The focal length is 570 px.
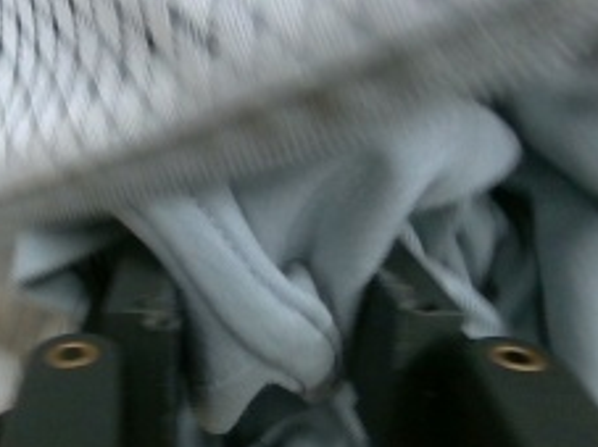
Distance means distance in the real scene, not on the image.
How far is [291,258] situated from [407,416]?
0.028 metres

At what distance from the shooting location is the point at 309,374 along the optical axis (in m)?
0.084

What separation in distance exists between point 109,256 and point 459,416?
0.056 metres

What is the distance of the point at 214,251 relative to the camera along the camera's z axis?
0.265 ft

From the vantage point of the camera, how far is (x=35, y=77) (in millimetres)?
80

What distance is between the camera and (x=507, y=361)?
0.073 m

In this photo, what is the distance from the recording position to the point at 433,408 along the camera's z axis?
0.078 meters

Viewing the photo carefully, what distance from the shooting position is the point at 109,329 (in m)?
0.072

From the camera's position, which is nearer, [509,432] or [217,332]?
[509,432]

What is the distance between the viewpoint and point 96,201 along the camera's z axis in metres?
0.081

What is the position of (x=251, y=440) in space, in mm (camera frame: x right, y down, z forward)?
(-9, 42, 109)

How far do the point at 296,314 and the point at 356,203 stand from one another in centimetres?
1.9

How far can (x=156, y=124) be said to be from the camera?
7.4cm

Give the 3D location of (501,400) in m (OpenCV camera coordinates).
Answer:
(0.021, 0.019, 0.064)

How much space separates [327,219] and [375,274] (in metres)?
0.012

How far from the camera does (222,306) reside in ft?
0.263

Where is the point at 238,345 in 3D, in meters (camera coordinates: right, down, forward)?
(-0.009, 0.018, 0.082)

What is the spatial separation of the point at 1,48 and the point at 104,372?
5.3 cm

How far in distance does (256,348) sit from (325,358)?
0.035 ft

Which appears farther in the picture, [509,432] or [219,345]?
[219,345]
